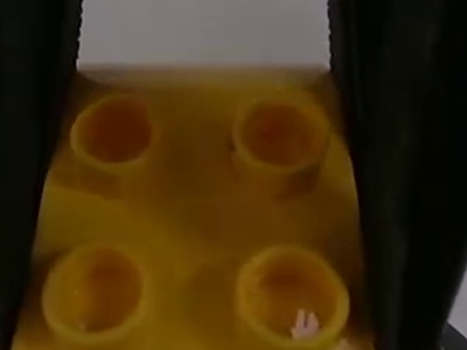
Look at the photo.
<question>Quick check: width of the rounded yellow block at 279,137?</question>
<answer>10 mm</answer>
<question>What's the z-distance of the rounded yellow block at 279,137 from the camera?</question>
<answer>70 mm</answer>
